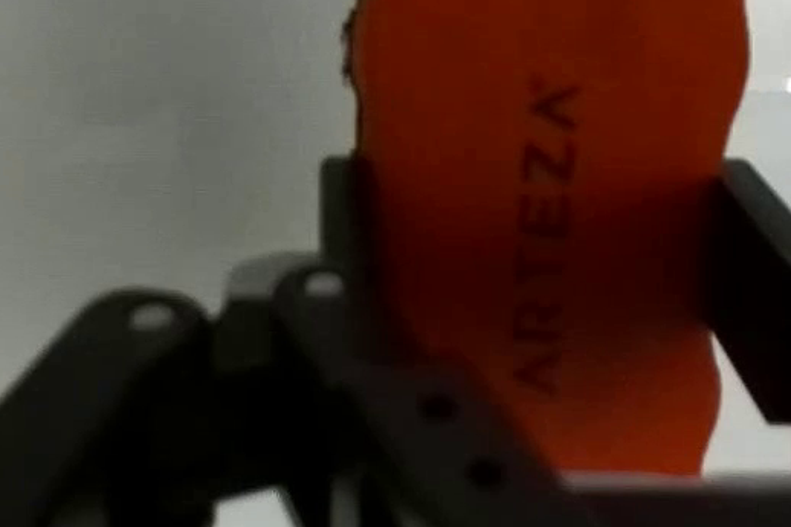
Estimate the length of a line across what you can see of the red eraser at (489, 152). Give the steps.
Actual size ≈ 5.0 cm
Endpoints: (355, 146), (722, 163)
Apparent size = √((722 - 355)² + (163 - 146)²) = 367 px
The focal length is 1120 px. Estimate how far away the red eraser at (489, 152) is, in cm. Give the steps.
Depth = focal length · actual size / apparent size = 1120 · 5.0 / 367 = 15.3 cm
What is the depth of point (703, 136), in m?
0.153
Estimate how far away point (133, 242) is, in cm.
23.4
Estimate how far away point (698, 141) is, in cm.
15.4
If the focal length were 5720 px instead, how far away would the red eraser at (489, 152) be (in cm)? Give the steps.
Depth = focal length · actual size / apparent size = 5720 · 5.0 / 367 = 77.9 cm
